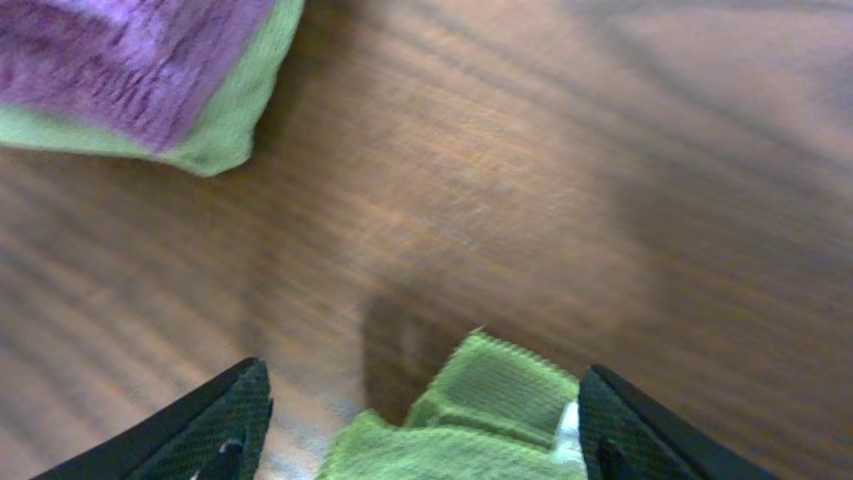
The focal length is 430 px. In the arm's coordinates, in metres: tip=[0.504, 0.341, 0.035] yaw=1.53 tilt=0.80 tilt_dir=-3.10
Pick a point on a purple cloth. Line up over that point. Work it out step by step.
Purple cloth: pixel (116, 64)
Spot straight below the gripper: (430, 399)
Gap right in the image ≈ -0.081 m
Gap up in the image ≈ 0.084 m
Image right, in the arm's axes = (cos(yaw), sin(yaw)) = (cos(1.53), sin(1.53)) = (0.041, 0.999)
Image up, in the arm's axes = (-sin(yaw), cos(yaw)) = (-0.999, 0.041)
Move = gap right * image right + gap up * image up = -0.081 * (0.041, 0.999) + 0.084 * (-0.999, 0.041) = (-0.087, -0.077) m
Goal = tip + move = (0.504, 0.341) + (-0.087, -0.077) = (0.417, 0.264) m
Distance to move = sqrt((-0.087)^2 + (-0.077)^2) = 0.116 m
Already lined up (within 0.02 m)? 0.116 >= 0.02, so no
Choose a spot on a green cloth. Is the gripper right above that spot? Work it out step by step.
Green cloth: pixel (215, 148)
Spot straight below the gripper: (430, 399)
Gap right in the image ≈ -0.069 m
Gap up in the image ≈ 0.076 m
Image right, in the arm's axes = (cos(yaw), sin(yaw)) = (cos(1.53), sin(1.53)) = (0.041, 0.999)
Image up, in the arm's axes = (-sin(yaw), cos(yaw)) = (-0.999, 0.041)
Move = gap right * image right + gap up * image up = -0.069 * (0.041, 0.999) + 0.076 * (-0.999, 0.041) = (-0.079, -0.066) m
Goal = tip + move = (0.504, 0.341) + (-0.079, -0.066) = (0.425, 0.275) m
Distance to move = sqrt((-0.079)^2 + (-0.066)^2) = 0.103 m
Lined up (within 0.02 m)? 0.103 >= 0.02, so no
